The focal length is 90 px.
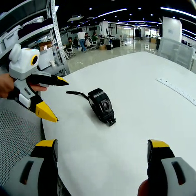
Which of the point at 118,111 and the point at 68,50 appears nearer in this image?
the point at 118,111

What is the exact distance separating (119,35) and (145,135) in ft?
20.167

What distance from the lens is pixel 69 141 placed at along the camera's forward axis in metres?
0.226

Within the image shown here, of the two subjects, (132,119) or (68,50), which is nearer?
(132,119)

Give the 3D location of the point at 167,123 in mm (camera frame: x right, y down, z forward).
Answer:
(228, 84, 207)

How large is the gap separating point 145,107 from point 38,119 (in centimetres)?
43.4

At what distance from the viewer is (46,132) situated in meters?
0.256

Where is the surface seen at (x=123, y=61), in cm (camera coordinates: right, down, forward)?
(20.3, -29.1, 62.3)

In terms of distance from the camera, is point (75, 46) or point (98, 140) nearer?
point (98, 140)

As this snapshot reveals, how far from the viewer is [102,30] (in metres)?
4.425

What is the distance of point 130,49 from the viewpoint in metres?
3.842

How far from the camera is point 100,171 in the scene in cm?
15.4

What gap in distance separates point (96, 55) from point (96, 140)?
12.583 ft

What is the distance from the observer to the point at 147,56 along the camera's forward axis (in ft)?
2.321

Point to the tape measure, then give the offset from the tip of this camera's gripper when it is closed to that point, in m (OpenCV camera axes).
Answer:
[102, 105], offset (0.006, -0.044, 0.112)

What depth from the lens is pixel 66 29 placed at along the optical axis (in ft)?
14.548

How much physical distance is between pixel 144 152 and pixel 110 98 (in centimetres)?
22.8

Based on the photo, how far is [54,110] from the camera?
33.8 centimetres
